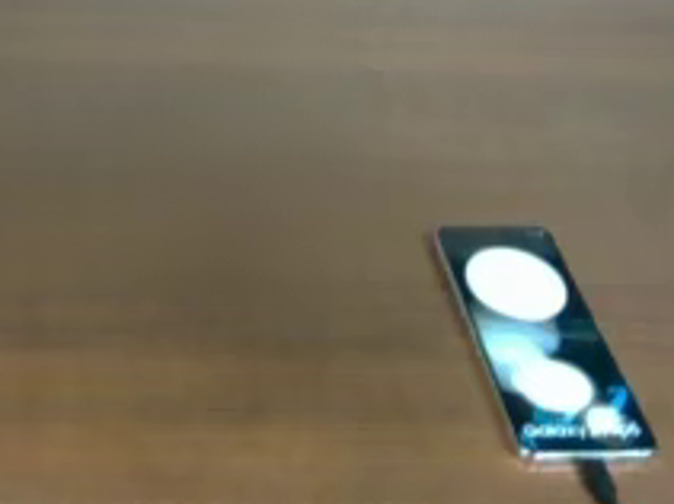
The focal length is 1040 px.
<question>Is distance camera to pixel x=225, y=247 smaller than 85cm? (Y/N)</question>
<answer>Y.</answer>
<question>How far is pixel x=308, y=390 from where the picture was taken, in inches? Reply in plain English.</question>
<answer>The z-distance from the camera to pixel x=308, y=390 is 21.0in.</answer>
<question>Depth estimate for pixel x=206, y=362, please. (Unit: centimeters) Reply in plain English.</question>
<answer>Measured from the camera, pixel x=206, y=362 is 53.3cm away.</answer>
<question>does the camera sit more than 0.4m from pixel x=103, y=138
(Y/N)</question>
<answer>Y.</answer>
